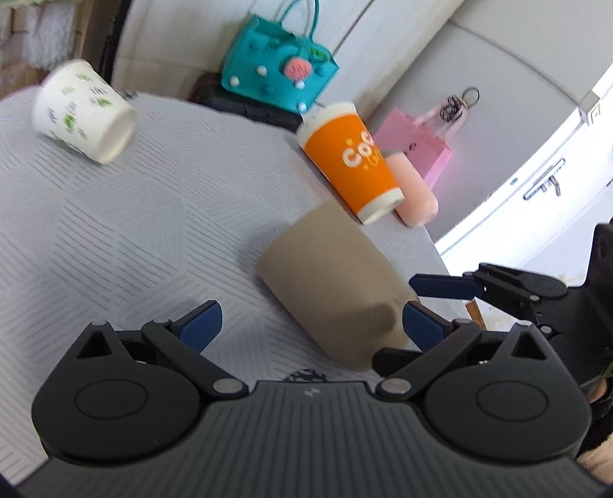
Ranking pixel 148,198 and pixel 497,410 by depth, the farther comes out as pixel 148,198.
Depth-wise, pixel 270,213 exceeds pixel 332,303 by 10 centimeters.
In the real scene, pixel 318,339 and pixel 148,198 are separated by 16 centimeters, point to point.
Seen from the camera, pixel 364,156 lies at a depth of 30 centimeters.
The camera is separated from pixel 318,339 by 18 centimeters.
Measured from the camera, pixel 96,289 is 14 centimeters away.
